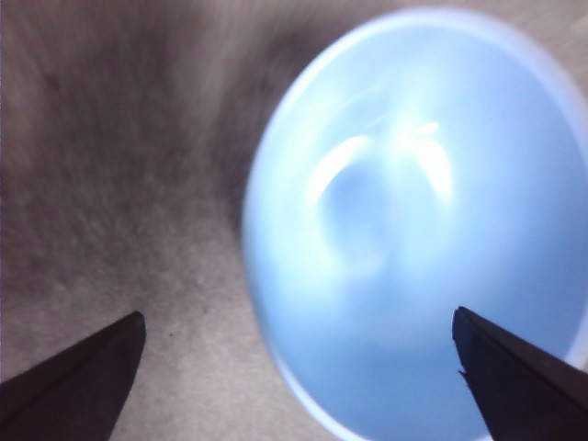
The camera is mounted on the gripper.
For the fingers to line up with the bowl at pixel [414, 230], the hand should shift 4.9 cm to the right.
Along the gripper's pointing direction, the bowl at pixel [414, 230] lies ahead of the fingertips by 6.6 cm.
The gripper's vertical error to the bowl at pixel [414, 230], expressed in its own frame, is 0.3 cm up.
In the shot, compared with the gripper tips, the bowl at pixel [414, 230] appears higher.
